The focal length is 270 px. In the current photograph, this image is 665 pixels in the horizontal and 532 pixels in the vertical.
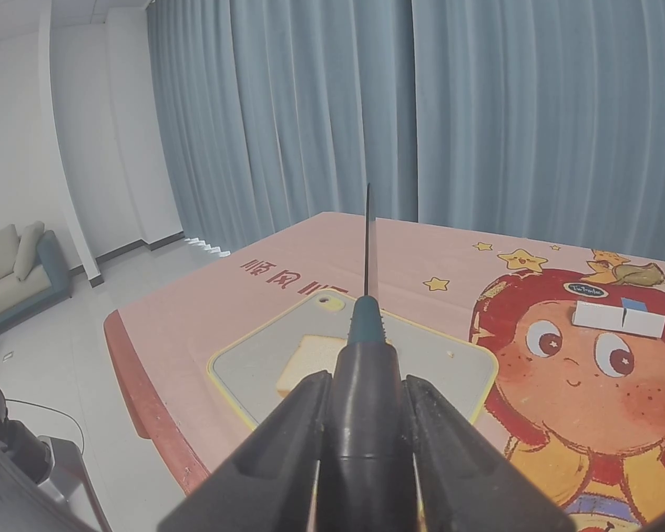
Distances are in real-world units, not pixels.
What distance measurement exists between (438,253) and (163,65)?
3.196 meters

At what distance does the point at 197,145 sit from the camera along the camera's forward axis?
7.032 feet

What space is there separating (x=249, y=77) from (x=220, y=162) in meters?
0.759

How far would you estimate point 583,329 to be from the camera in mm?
229

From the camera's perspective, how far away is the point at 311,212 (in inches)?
61.44

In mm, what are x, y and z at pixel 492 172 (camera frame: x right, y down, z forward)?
(582, -340, 857)

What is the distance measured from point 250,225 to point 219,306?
177.1 cm

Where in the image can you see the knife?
[366, 329]

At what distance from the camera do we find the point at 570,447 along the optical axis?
139 mm

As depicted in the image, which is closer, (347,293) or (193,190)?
(347,293)

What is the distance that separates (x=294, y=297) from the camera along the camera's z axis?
1.306 ft

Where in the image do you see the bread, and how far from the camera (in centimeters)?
[309,357], 27.0 centimeters

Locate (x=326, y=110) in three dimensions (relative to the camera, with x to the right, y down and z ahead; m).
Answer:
(-0.046, -0.740, 1.188)

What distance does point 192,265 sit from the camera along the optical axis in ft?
8.269

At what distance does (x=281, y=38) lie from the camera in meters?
1.167

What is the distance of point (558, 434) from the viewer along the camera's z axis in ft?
0.498

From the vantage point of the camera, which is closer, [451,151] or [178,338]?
[178,338]

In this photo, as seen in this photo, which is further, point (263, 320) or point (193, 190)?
point (193, 190)

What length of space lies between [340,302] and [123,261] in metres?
3.554
